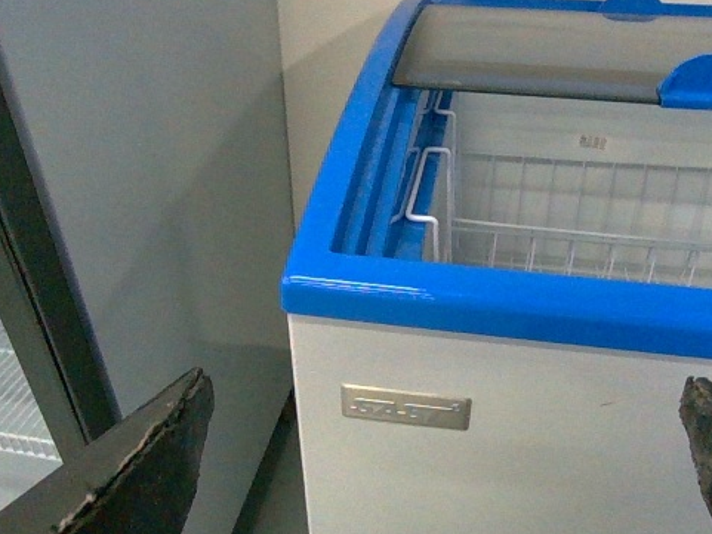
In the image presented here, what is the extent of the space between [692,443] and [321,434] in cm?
29.6

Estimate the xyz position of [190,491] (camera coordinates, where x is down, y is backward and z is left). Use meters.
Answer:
(0.035, -0.093, 0.026)

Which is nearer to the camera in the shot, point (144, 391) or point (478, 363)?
point (478, 363)

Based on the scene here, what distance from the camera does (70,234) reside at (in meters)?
0.442

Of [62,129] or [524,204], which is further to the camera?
[524,204]

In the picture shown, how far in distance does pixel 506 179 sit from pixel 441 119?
0.256m

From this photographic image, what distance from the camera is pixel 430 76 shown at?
488 millimetres

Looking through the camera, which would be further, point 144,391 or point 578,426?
point 144,391

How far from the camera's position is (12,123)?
0.381 m

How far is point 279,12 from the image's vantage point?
82.1cm

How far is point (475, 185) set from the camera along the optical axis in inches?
31.59

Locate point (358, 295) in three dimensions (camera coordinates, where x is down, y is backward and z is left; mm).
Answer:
(15, -306, -2)

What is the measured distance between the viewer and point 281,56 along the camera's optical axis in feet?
2.800

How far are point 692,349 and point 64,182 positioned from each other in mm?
415

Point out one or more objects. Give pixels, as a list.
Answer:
- glass door (12,160)

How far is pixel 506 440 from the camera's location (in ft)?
1.134

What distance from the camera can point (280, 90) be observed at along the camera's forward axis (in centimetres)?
86.4
